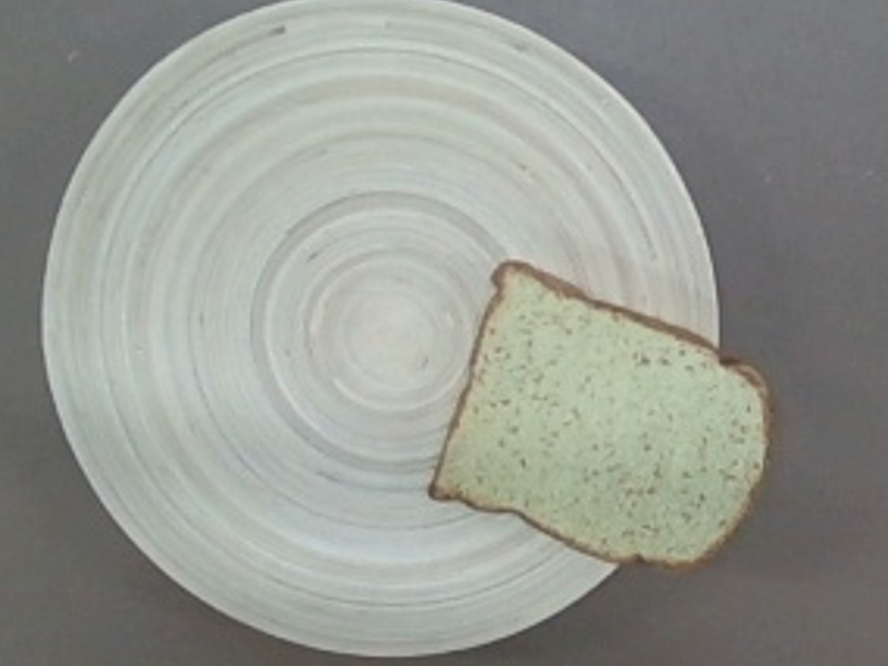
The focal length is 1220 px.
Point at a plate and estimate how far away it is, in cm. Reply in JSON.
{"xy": [289, 220], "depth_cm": 55.1}
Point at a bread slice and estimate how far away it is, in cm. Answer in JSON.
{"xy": [608, 423], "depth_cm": 54.3}
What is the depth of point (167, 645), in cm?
60.8
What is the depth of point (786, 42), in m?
0.56
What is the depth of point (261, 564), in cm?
57.1
